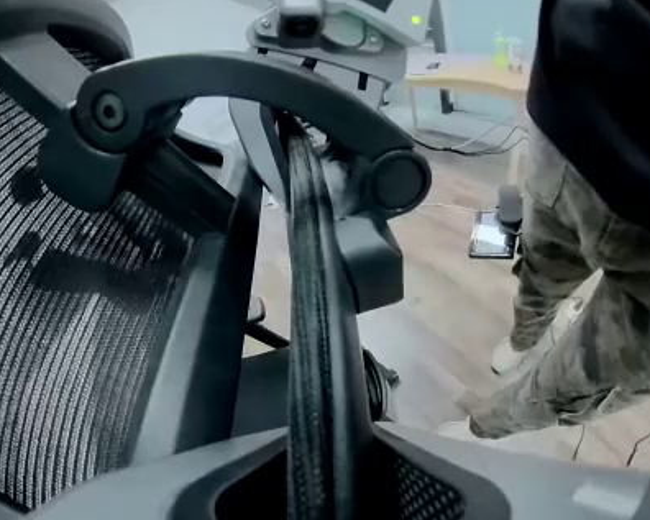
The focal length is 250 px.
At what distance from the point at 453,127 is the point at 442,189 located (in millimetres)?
1050

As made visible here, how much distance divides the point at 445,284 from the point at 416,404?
0.631 meters

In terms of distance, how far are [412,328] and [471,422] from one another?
0.500m

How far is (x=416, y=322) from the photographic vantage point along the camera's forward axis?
1.114 meters

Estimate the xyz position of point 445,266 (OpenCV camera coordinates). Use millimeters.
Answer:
(656, 22, 1275)

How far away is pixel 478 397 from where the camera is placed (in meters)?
0.801

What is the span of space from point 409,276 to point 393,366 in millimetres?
510

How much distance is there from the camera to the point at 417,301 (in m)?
1.187

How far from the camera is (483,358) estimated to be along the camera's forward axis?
0.900m

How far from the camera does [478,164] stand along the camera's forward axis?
1785 millimetres

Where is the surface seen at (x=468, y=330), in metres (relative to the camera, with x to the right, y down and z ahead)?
(0.665, 0.309, 1.010)

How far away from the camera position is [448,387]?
34.11 inches

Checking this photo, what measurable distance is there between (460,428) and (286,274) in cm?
130.9

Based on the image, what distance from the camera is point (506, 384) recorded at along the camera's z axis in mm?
798

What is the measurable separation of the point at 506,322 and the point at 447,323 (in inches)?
11.33

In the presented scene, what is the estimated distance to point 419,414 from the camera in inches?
32.80

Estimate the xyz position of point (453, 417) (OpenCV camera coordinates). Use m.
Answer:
(0.511, 0.605, 0.778)

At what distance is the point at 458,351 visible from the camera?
960 millimetres
